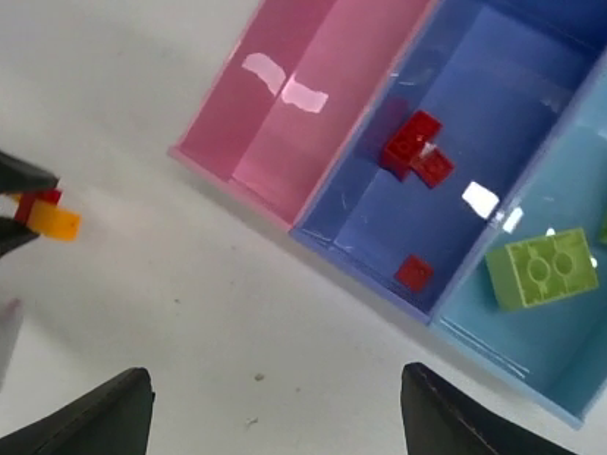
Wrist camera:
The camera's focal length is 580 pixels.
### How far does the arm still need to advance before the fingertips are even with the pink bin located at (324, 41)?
Approximately 246 millimeters.

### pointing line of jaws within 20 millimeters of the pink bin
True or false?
False.

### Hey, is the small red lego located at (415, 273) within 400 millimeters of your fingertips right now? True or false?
True.

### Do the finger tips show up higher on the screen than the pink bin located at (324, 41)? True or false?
False.

